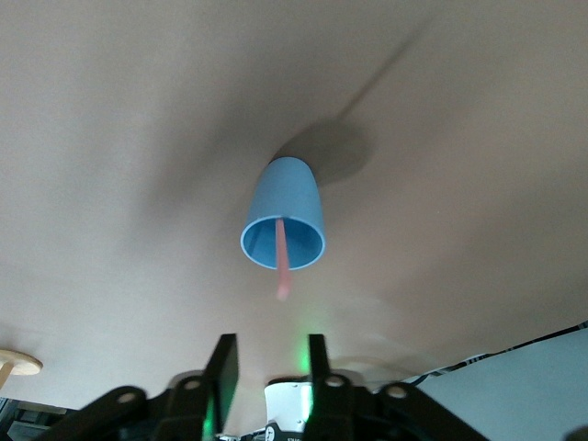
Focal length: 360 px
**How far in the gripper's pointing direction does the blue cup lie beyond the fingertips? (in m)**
0.163

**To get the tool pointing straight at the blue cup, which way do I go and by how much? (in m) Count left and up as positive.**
(-0.004, 0.068)

